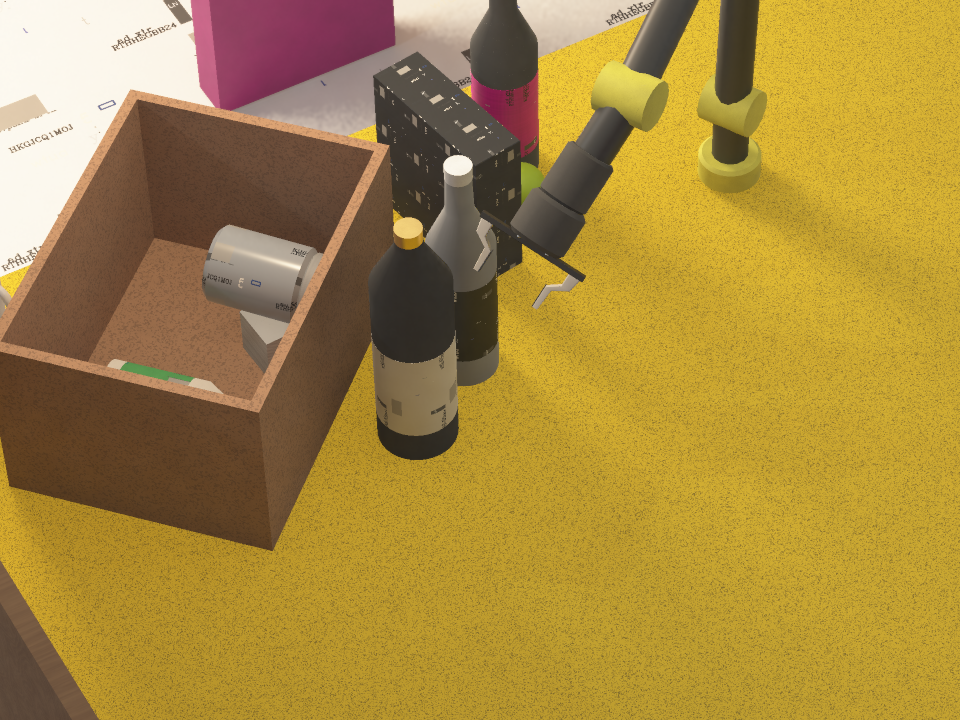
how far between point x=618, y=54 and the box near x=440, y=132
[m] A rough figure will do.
~0.4 m
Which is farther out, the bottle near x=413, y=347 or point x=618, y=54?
point x=618, y=54
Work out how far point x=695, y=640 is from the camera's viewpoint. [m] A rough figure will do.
~3.6 m
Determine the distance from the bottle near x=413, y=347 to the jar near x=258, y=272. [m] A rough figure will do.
~0.2 m
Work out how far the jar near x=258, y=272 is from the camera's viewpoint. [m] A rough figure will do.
~3.8 m
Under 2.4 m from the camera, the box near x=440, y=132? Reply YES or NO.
NO
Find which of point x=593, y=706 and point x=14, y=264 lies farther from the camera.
point x=14, y=264
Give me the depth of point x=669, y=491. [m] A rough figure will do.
~3.7 m
